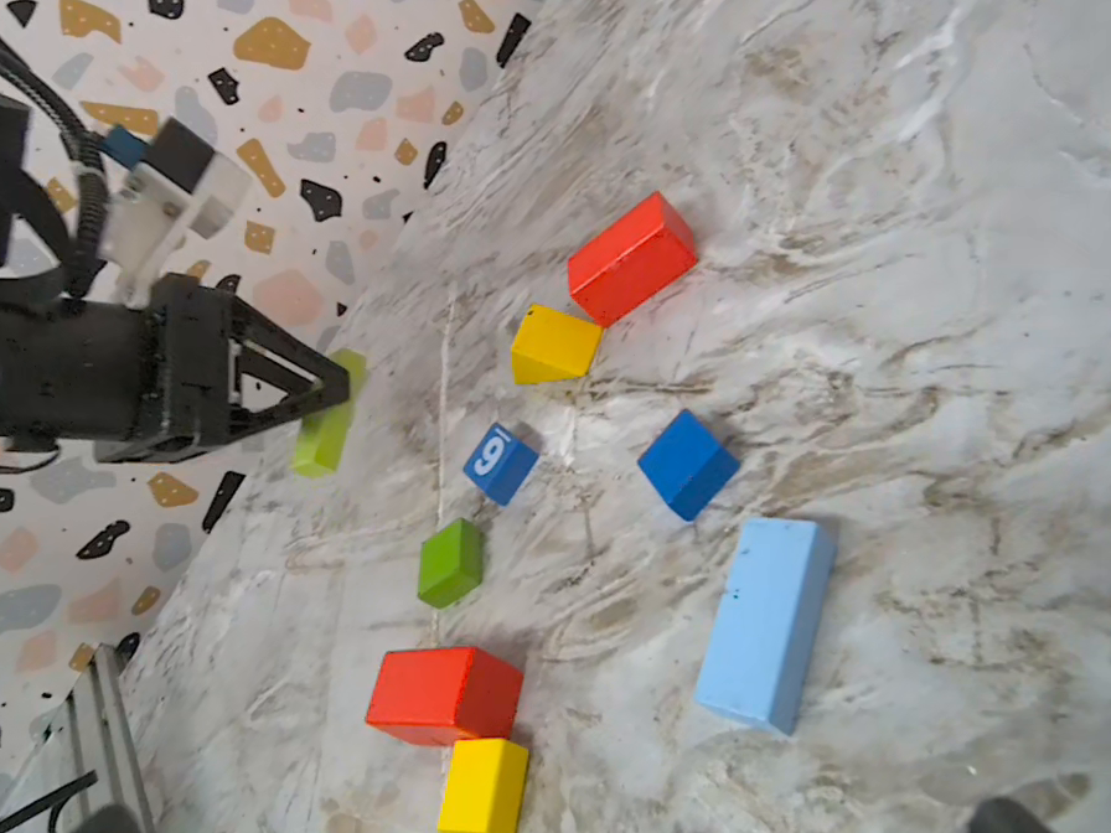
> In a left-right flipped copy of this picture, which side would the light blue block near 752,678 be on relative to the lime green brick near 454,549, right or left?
left
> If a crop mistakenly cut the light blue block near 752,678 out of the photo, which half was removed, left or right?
right
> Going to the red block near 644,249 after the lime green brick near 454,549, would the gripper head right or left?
right
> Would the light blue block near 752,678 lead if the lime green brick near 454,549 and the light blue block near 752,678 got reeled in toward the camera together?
yes
